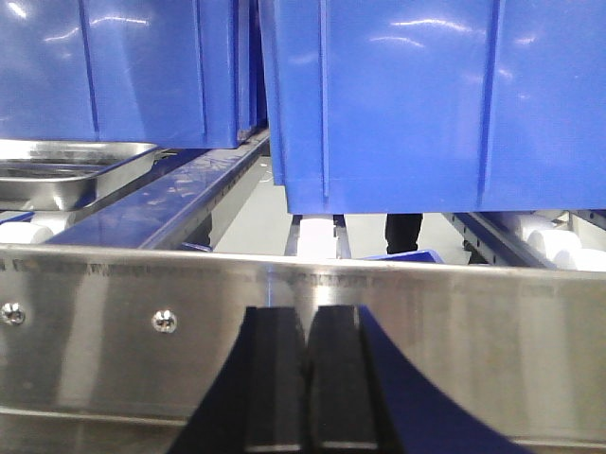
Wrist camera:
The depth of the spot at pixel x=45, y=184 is 31 cm.
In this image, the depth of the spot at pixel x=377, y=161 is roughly 31 cm.
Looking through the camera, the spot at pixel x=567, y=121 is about 30 cm away.
